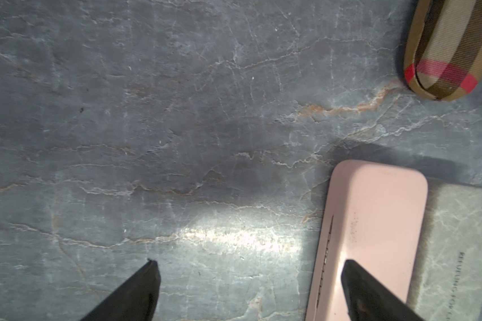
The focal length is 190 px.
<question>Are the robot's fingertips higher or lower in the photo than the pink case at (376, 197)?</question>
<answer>lower</answer>
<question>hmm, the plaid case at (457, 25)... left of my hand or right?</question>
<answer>right</answer>
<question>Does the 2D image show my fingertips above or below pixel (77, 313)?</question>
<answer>above</answer>
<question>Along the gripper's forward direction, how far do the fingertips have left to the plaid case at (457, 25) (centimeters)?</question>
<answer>9.5 cm</answer>
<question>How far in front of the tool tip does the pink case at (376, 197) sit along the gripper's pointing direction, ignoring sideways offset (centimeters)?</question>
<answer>5.1 cm</answer>
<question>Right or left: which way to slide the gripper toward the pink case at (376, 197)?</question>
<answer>right</answer>
